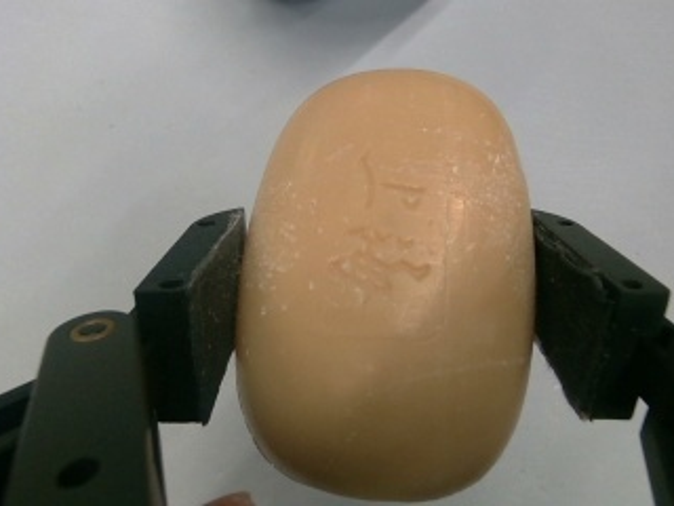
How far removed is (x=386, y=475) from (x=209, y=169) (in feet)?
0.502

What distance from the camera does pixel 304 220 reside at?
0.082 m

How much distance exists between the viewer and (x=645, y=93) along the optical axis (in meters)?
0.210

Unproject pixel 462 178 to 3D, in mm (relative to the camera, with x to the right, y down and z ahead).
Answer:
(22, -13, 81)

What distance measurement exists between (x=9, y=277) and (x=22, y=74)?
0.299 feet

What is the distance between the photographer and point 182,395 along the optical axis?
3.03 inches

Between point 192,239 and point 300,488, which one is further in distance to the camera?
point 300,488

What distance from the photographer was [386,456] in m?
0.073

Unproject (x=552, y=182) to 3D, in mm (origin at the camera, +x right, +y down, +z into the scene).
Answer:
(95, -31, 198)

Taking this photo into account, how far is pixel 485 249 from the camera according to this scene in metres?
0.078

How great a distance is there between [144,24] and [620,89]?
0.225 meters

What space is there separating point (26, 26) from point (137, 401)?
22.5cm

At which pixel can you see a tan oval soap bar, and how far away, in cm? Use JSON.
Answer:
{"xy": [388, 285], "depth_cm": 7.4}

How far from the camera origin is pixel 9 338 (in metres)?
0.174

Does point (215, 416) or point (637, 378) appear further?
point (215, 416)

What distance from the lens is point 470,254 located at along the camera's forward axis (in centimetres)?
7.7

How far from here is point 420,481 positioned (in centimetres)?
7.5

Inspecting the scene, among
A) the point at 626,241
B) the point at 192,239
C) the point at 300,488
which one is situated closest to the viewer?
the point at 192,239
